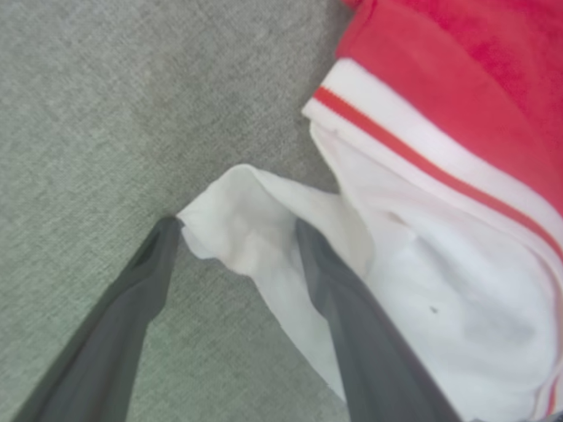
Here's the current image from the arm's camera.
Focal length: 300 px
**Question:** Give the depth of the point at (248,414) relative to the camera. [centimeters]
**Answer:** 10.7 centimeters or so.

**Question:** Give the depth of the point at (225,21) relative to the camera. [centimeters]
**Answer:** Around 8.3 centimeters.

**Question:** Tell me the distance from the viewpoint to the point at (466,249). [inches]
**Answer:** 3.8 inches or so.

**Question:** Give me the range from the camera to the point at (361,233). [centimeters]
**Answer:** Roughly 9.6 centimeters.

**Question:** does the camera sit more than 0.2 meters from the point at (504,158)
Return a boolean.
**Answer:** false

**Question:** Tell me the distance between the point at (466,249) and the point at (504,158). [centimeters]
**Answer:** ~3.1 centimeters

